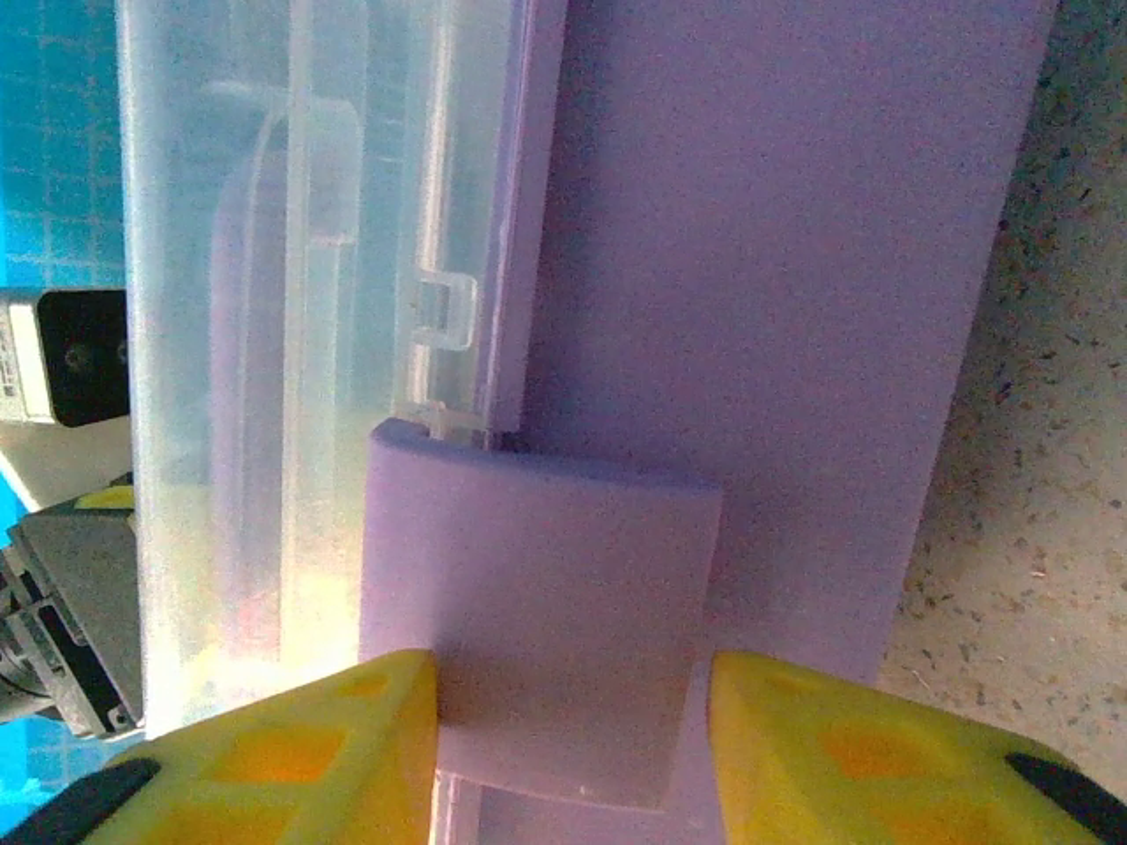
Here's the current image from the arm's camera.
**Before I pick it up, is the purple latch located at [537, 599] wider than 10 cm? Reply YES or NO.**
NO

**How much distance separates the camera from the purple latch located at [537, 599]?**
Around 9.0 cm

